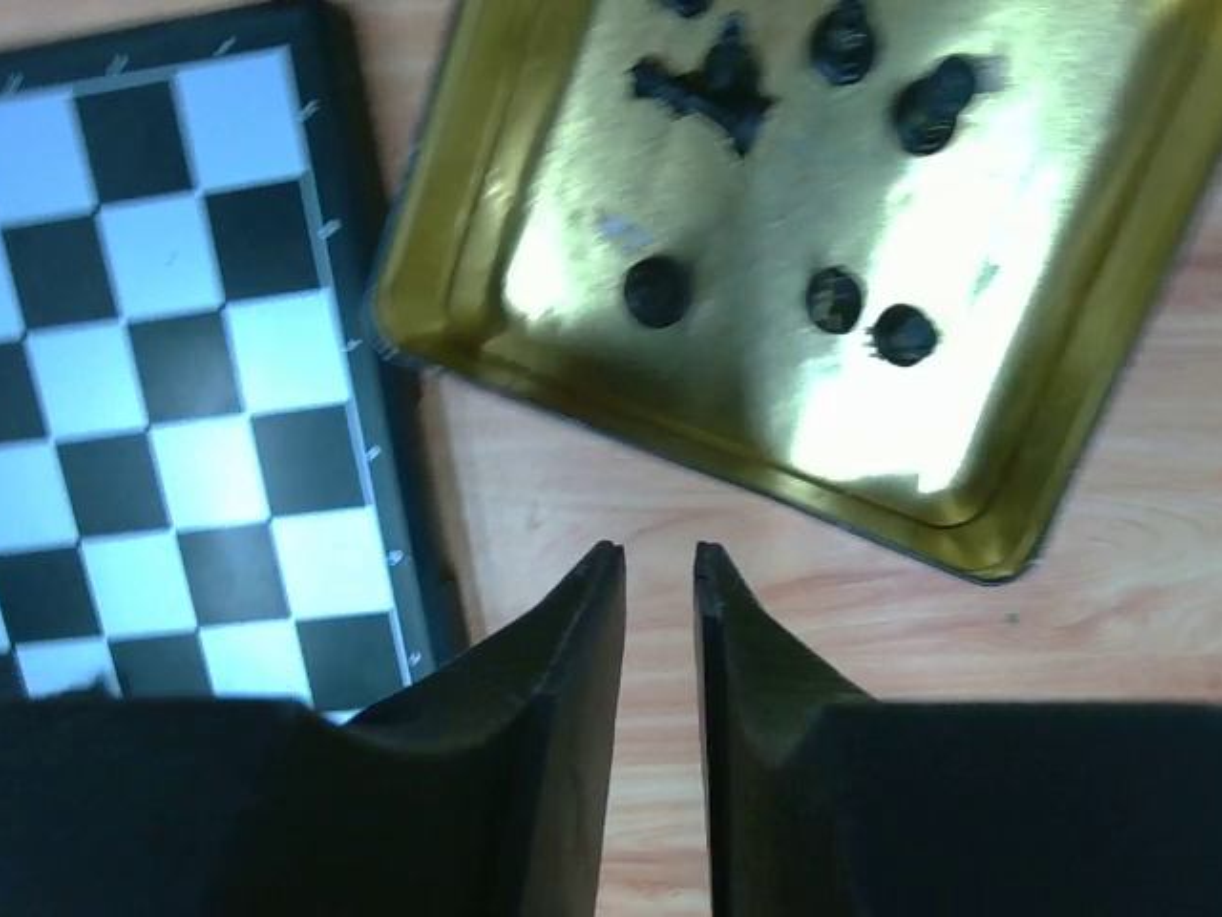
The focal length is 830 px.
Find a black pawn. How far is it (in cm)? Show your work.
Position in the image: (938, 96)
Edges: (905, 150), (960, 56)
Size in the image = √((960 - 905)² + (150 - 56)²) = 109 px
Real size ≈ 2.8 cm
Distance = focal length · real size / size in the image = 830 · 2.8 / 109 = 21.3 cm
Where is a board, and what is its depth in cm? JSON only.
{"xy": [161, 533], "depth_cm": 24.7}
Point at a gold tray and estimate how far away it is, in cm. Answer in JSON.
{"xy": [1016, 230], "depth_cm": 22.7}
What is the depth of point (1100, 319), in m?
0.212
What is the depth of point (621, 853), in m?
0.273
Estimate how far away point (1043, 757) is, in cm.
3.2
